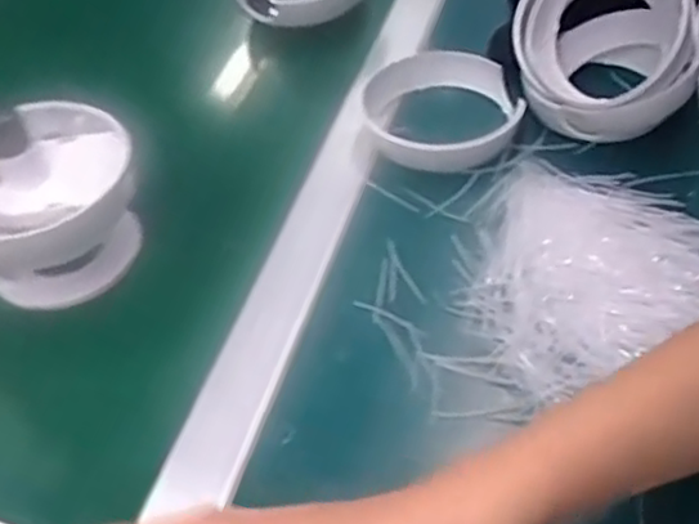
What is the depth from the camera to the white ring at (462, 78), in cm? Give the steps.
Edges: (362, 106), (526, 106)
True size parallel to the image plane ≈ 12.1 cm
Apparent size = 526 - 362 = 164 px
Focal length ≈ 830 px
Distance = focal length · true size / apparent size = 830 · 12.1 / 164 = 61.2 cm
